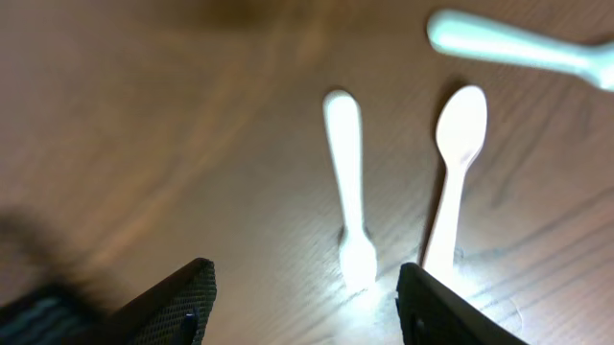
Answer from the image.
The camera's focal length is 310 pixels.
Query: Q: lateral offset of the white utensil handle @ (467, 36) from the end effector's fingertips. [inches]
Result: Right: 4.2 in.
Query: how much further does the gripper need to advance to be level with the white utensil handle @ (467, 36)
[inches]
Result: 5.8 in.
